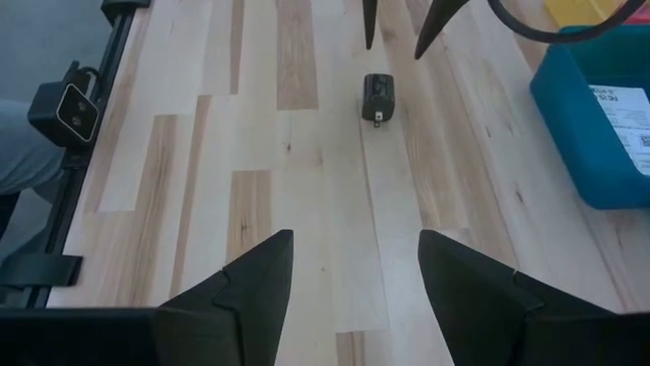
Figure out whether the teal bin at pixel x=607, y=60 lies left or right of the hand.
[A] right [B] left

[A]

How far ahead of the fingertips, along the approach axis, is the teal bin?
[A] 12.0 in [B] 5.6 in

[A]

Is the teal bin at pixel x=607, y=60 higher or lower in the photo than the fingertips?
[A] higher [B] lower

[A]

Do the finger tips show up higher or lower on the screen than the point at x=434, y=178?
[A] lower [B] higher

[A]

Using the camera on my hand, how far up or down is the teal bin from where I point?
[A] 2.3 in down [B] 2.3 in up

[B]

